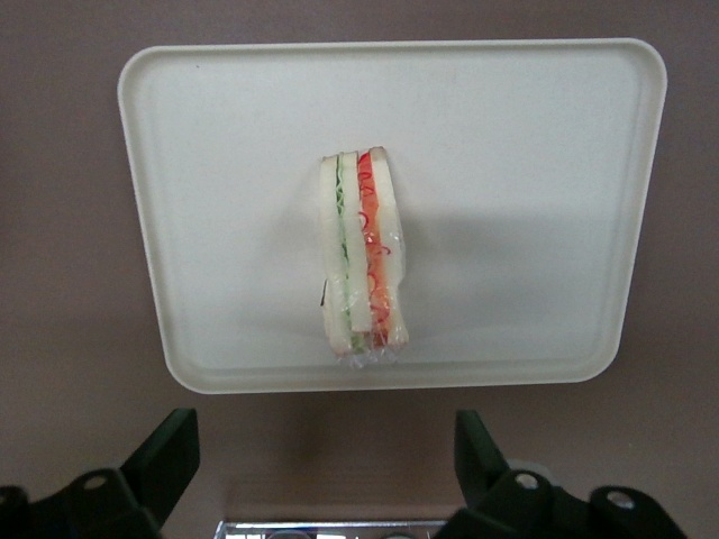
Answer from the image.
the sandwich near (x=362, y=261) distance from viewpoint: 28.6 cm.
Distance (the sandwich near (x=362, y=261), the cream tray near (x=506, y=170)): 13.2 cm.
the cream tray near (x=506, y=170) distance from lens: 32.3 cm.
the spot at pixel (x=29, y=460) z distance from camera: 39.7 cm.
